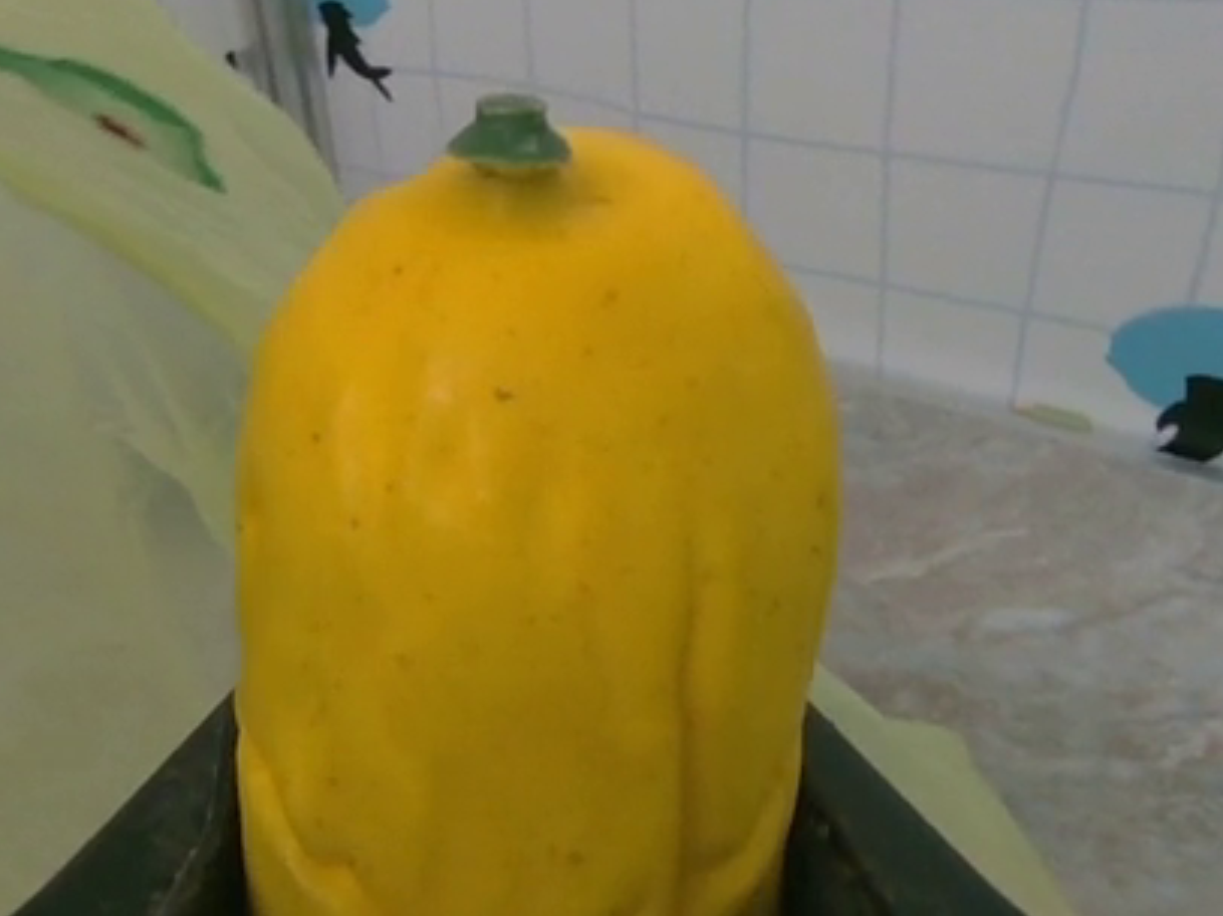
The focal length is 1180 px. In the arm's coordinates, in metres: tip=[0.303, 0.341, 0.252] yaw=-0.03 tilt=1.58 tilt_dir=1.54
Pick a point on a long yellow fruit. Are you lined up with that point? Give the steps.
Long yellow fruit: pixel (537, 567)
Spot straight below the gripper: (512, 727)
Offset right in the picture ≈ 0.005 m
Offset up in the picture ≈ -0.021 m, ignoring height (the point only appears above the landing spot because of the viewpoint)
Picture right, in the arm's axes = (cos(yaw), sin(yaw)) = (cos(-0.03), sin(-0.03)) = (1.000, -0.030)
Picture up, in the arm's axes = (-sin(yaw), cos(yaw)) = (0.030, 1.000)
Move = offset right × picture right + offset up × picture up = 0.005 × (1.000, -0.030) + (-0.021) × (0.030, 1.000) = (0.004, -0.021) m
Goal = tip + move = (0.303, 0.341) + (0.004, -0.021) = (0.307, 0.320) m
Distance to move = √(0.004² + (-0.021)²) = 0.021 m
Lined up (within 0.02 m)? 0.021 ≥ 0.02, so no
